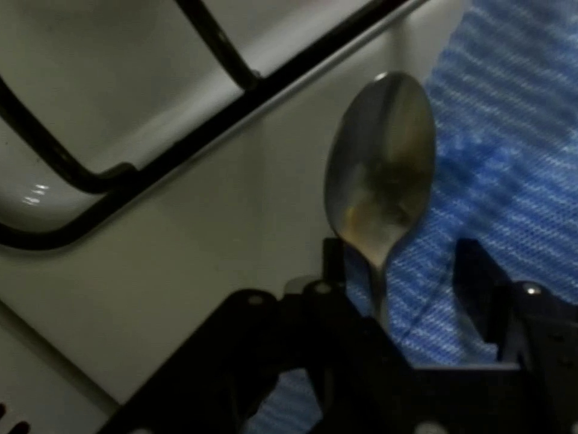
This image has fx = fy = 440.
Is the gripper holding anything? Its jaws look open on either side of a spoon's handle, and it doesn't clearly have a grip on it.
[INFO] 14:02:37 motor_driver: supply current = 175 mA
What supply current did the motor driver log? The motor driver logged a supply current of 175 mA.
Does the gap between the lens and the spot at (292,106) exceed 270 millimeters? No.
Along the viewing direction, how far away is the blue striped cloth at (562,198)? About 153 millimeters.
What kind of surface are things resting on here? It looks like a white stovetop, with a blue cloth lying on part of it.
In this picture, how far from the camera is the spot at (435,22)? About 146 millimeters.
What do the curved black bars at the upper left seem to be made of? Dark metal
